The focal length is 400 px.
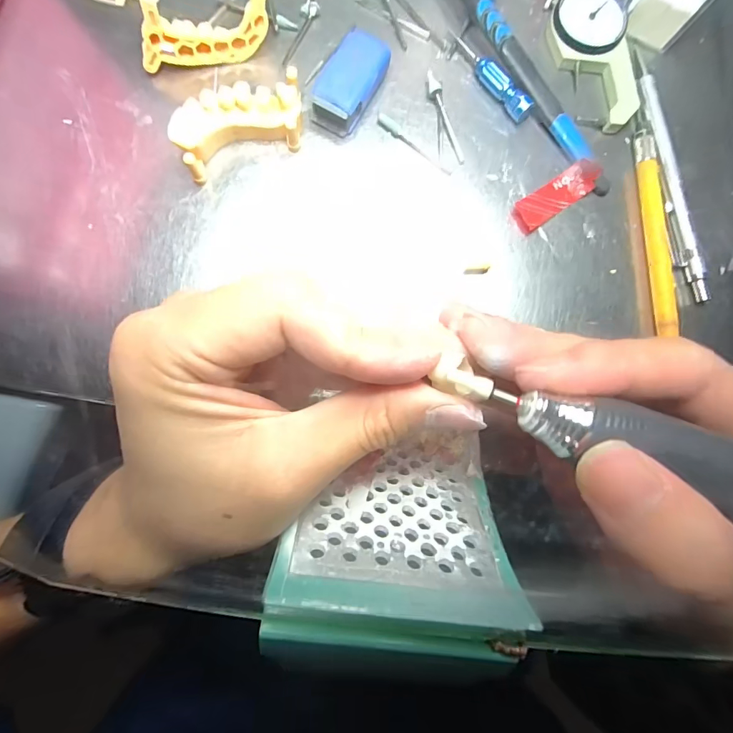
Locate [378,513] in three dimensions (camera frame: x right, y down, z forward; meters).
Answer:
(0.004, 0.051, 0.141)

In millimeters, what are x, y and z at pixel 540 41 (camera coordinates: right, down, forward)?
(94, -176, 217)

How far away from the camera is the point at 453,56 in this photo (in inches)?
8.27

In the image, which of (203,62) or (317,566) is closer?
(317,566)

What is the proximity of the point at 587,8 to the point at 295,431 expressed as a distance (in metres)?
0.26

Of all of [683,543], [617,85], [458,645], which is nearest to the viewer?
[683,543]

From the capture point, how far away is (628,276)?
0.20 m

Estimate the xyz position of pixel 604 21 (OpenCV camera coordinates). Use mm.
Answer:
(124, -180, 208)

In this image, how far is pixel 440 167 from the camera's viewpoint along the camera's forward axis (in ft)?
0.67

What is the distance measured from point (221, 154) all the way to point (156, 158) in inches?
1.23

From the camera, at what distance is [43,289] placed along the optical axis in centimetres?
18.1

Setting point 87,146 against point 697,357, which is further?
point 87,146

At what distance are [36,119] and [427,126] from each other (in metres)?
0.19

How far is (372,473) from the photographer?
0.520 ft

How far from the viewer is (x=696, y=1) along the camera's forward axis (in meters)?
0.20

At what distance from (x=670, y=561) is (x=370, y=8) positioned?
0.885ft

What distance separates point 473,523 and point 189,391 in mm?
105

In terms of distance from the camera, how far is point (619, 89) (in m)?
0.21

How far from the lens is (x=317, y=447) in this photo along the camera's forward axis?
0.370 ft

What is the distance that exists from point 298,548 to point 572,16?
0.28m

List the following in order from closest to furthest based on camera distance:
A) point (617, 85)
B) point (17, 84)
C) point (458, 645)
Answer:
point (458, 645) < point (17, 84) < point (617, 85)

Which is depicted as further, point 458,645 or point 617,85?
point 617,85

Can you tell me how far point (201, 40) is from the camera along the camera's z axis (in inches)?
7.43
